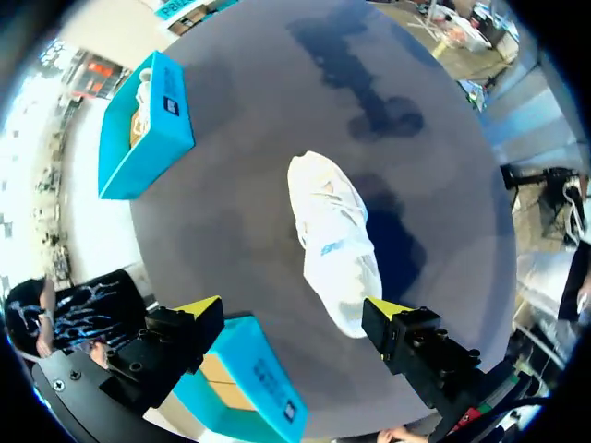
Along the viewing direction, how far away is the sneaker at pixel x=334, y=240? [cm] 18.2
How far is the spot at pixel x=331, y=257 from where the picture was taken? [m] 0.170
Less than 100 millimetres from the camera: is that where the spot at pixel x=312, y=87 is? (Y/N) N
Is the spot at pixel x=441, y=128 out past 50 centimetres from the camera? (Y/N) N
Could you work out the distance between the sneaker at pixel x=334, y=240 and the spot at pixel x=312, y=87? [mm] 329
